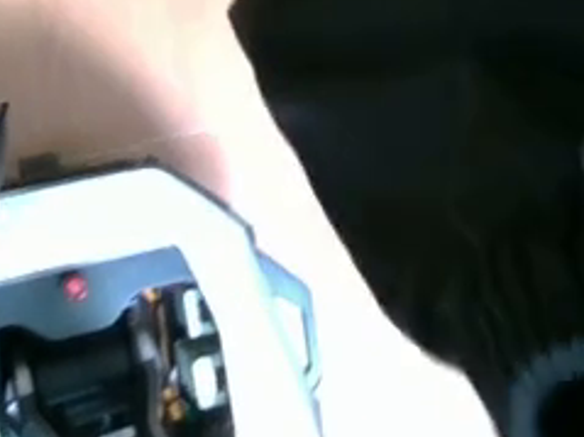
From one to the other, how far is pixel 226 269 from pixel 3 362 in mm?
292

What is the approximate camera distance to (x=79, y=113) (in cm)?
118.9

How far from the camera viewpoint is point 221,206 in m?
1.00

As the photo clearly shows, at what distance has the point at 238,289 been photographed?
40.64 inches

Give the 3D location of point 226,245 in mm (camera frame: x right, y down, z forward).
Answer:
(-85, 31, 1010)

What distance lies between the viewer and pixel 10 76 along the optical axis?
44.91 inches

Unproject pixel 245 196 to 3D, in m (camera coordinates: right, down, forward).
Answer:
(-0.079, -0.039, 1.319)

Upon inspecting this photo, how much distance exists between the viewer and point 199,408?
1122 mm

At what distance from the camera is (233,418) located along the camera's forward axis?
1.10 m

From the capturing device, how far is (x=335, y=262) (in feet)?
4.59

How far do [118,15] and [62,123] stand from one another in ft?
0.60

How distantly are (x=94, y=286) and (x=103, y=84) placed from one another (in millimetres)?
374

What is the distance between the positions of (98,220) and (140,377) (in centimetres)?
22.3

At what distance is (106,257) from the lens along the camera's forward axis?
95.6 cm

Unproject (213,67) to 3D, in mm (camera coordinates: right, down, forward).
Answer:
(-127, -243, 1262)

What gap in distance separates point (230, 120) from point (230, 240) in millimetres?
334

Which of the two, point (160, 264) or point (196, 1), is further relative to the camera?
point (196, 1)

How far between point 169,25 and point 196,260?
1.382 ft

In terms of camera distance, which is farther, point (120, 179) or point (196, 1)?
point (196, 1)

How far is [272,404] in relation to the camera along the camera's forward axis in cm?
109.3
